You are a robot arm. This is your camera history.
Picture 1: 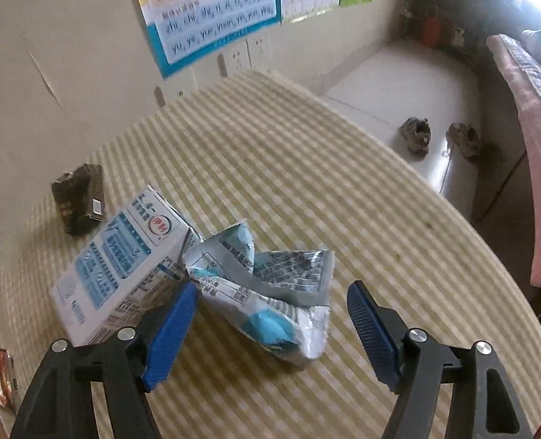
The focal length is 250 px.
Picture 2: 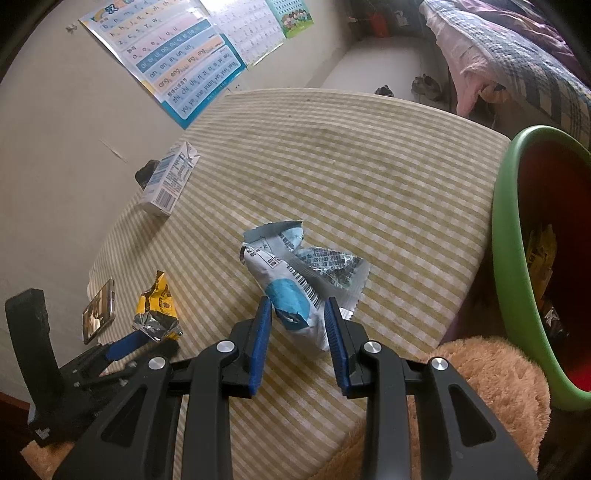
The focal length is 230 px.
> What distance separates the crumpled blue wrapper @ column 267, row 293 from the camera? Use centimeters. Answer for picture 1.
12.5
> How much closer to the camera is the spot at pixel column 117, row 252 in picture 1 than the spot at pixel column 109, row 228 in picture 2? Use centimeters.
33.7
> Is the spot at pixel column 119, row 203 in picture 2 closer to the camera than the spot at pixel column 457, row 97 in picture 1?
Yes
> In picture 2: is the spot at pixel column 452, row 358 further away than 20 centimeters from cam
No
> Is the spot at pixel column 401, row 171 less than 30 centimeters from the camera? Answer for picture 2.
Yes
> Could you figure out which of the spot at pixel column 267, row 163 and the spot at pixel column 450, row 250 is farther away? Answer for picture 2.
spot at pixel column 267, row 163
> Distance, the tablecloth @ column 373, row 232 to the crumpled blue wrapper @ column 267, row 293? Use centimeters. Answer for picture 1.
9.0
